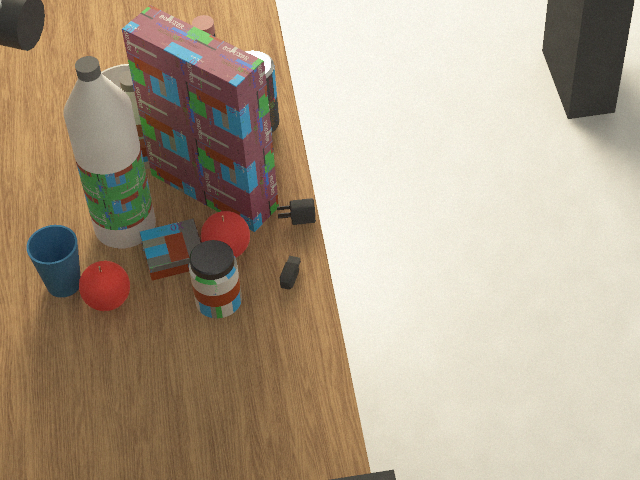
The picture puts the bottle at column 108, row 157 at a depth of 1.78 meters.
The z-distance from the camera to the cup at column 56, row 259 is 1.88 meters.
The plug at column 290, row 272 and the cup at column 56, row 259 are 0.32 meters apart.
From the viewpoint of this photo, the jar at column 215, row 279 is 1.77 meters away.
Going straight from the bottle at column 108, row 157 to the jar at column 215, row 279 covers 0.21 meters.
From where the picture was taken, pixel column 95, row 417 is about 1.75 meters away.
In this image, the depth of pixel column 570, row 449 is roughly 2.67 meters.
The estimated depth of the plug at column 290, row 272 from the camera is 1.86 meters.
